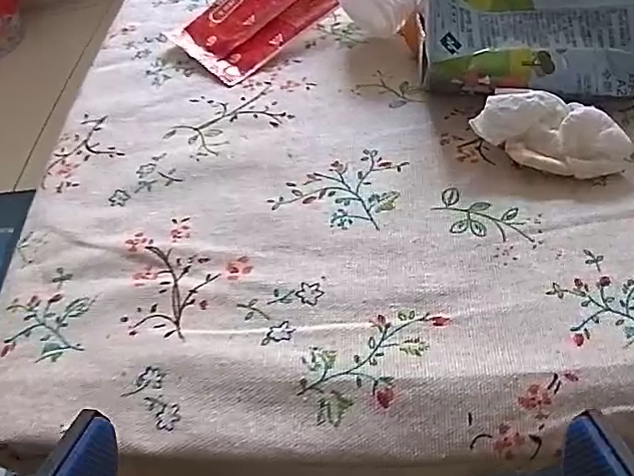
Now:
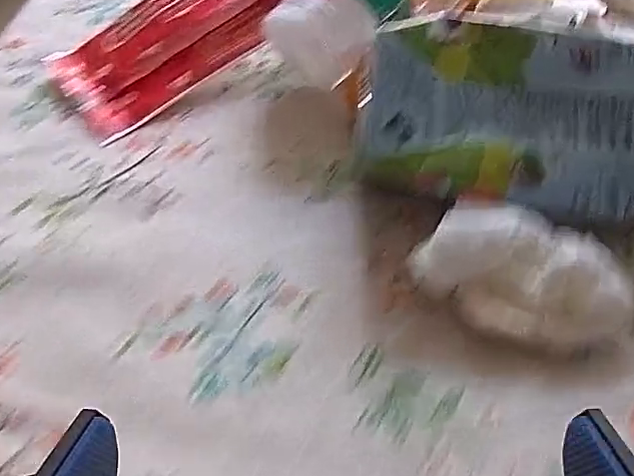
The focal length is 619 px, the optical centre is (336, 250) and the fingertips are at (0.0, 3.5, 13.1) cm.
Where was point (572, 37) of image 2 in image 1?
out of view
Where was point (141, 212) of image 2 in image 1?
[267, 127]
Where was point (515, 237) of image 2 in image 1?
[538, 108]
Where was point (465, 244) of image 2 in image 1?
[505, 115]
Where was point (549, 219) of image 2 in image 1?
[562, 98]
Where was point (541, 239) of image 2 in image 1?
[557, 108]
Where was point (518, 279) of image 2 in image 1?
[545, 135]
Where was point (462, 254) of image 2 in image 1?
[503, 121]
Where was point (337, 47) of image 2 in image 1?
[395, 3]
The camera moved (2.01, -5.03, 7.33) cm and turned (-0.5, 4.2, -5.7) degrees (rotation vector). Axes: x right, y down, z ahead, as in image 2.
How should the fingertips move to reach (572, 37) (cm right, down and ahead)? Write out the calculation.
In image 1: out of view, so can't triangulate
Depth ≈ 18.3 cm
Right of the camera ≈ 7.7 cm
Down from the camera ≈ -6.9 cm
From the fingertips = (right, down, depth) − fingertips = (7.7, -6.9, 18.3) − (0.0, 3.5, 13.1) = (7.7, -10.4, 5.2) cm
Is that point where the fingertips would close? no
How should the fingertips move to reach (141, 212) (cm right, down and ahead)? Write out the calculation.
In image 1: (267, 127)
Lens distortion: small
Without the rotation = (267, 127) rotated by (0.5, -4.2, 5.7) degrees = (234, 111)
Shift in y = 111 − 212 = -101 px
Pixels from centre = 111 − 250 = -139 px
Depth = (focal length × move down − pixels from centre × move ahead) / shift = (619 × (-5.03) − (-139) × 7.33) / (-101) = (-3113.57 − (-1018.87)) / (-101) = -2094.7 / (-101) = 20.7 cm
Right of the camera ≈ -6.7 cm
Down from the camera ≈ -1.3 cm
From the fingertips = (right, down, depth) − fingertips = (-6.7, -1.3, 20.7) − (0.0, 3.5, 13.1) = (-6.7, -4.8, 7.6) cm
Is that point where the fingertips would close? no
